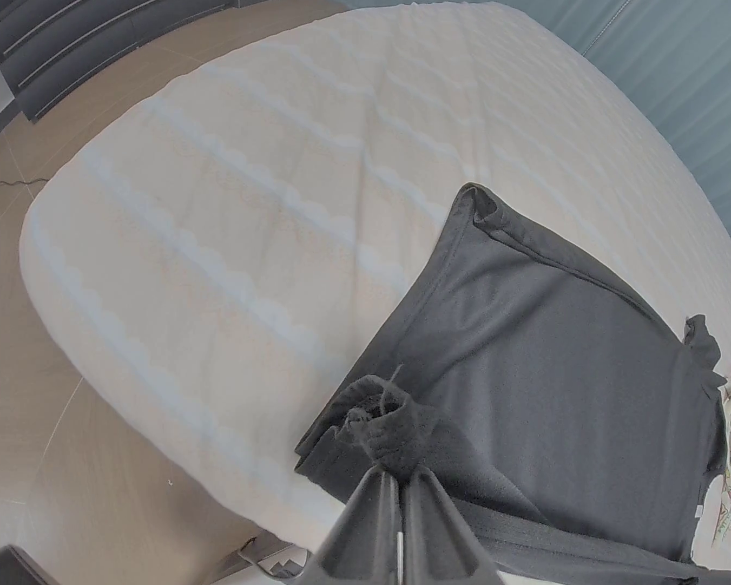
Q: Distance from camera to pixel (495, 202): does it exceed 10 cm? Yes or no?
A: Yes
